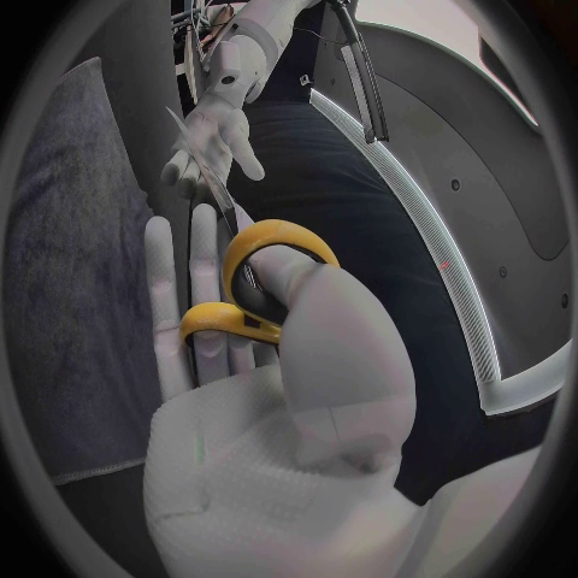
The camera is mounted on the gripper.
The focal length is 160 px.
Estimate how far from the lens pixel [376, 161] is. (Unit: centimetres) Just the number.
135.0
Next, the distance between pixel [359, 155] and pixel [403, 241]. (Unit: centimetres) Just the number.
99.9
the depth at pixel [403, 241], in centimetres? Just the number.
104.5
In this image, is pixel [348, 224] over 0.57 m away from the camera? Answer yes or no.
Yes
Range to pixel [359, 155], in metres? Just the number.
1.477
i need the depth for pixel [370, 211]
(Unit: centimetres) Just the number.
111.8
